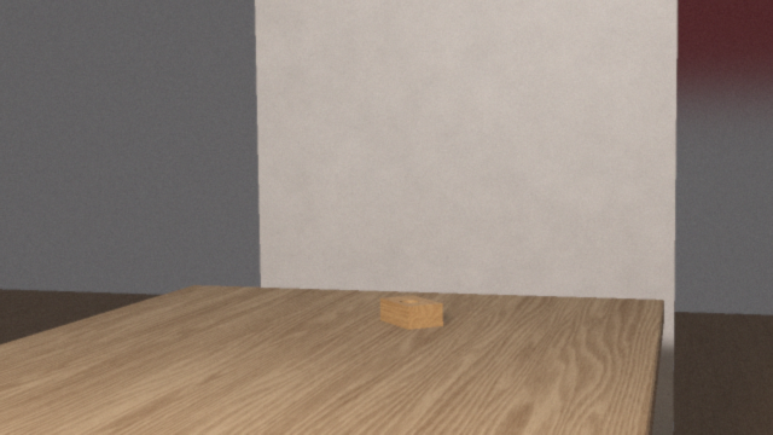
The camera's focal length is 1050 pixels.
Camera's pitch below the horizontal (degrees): 4
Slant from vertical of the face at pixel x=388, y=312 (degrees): 0
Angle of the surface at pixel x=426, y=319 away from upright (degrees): 0
